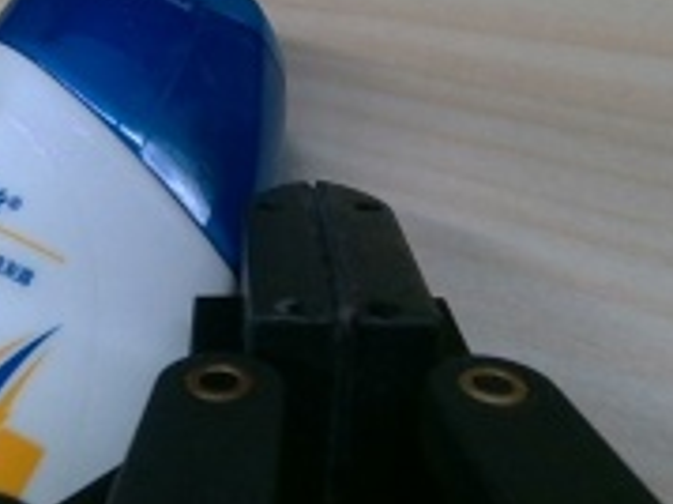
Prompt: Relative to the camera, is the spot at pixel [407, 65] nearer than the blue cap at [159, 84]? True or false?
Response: False

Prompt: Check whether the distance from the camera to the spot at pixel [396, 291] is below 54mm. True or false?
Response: False

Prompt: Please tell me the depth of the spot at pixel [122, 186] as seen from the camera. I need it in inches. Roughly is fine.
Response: Approx. 4in

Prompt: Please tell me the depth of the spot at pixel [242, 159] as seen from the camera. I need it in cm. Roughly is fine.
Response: Approx. 9cm

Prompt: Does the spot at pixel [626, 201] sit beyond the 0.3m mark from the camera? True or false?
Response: False

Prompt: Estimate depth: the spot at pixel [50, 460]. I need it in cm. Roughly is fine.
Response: Approx. 8cm

